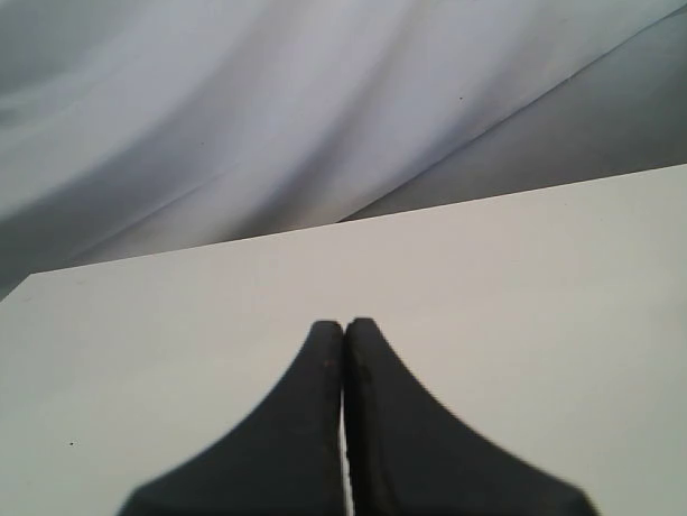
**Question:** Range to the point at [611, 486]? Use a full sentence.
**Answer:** From where the picture was taken, the point at [611, 486] is about 31.8cm away.

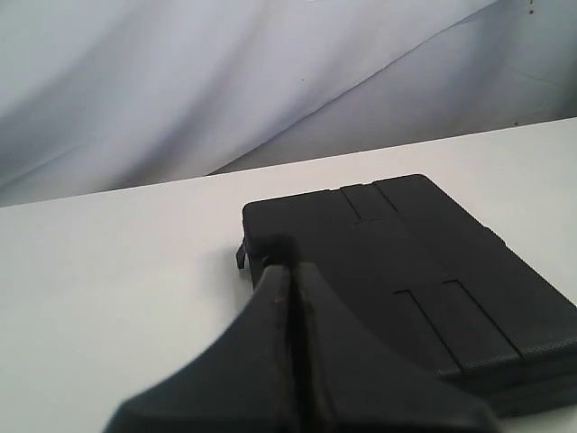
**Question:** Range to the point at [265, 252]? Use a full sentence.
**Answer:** From where the picture was taken, the point at [265, 252] is about 42.0cm away.

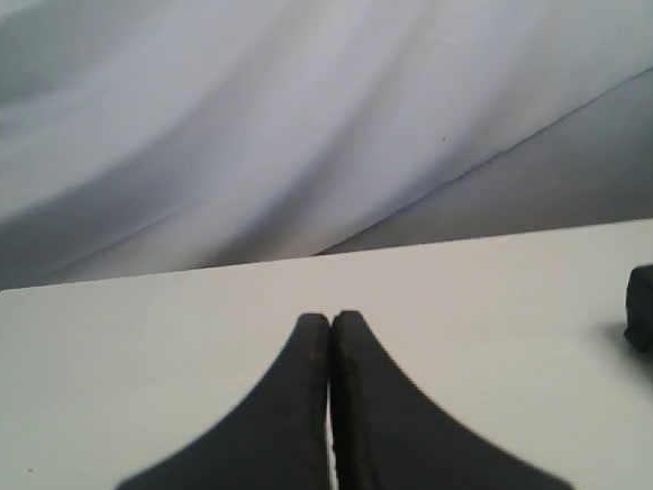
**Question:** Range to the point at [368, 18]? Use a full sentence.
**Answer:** From where the picture was taken, the point at [368, 18] is about 86.3cm away.

